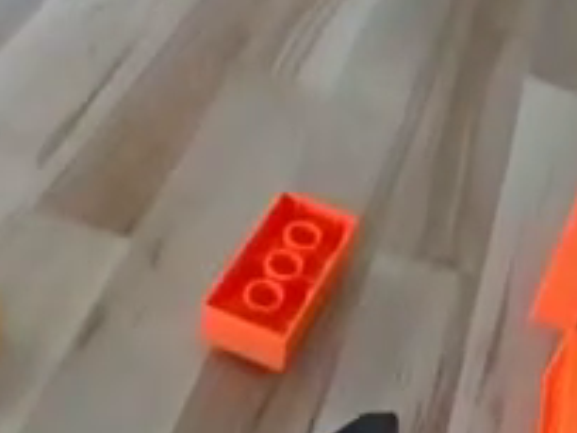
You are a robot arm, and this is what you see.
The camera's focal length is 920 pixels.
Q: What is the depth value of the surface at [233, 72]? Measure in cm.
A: 44.3 cm
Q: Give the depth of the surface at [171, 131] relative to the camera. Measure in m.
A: 0.412 m
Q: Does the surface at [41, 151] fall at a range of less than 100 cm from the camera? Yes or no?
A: Yes
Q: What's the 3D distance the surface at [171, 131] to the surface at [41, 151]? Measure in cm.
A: 5.1 cm
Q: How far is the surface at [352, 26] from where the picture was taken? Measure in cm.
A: 47.8 cm
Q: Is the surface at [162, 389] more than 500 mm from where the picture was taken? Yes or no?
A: No
